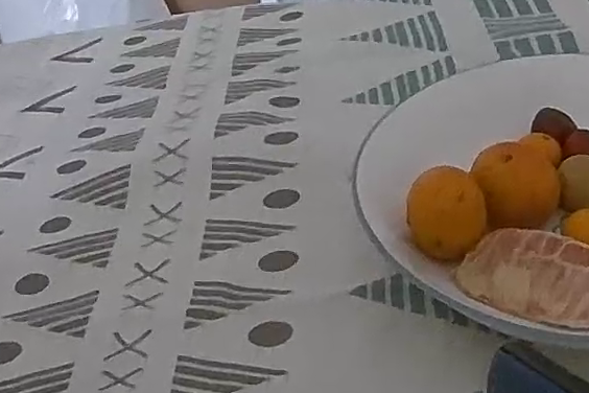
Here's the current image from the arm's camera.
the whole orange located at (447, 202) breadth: 3 cm
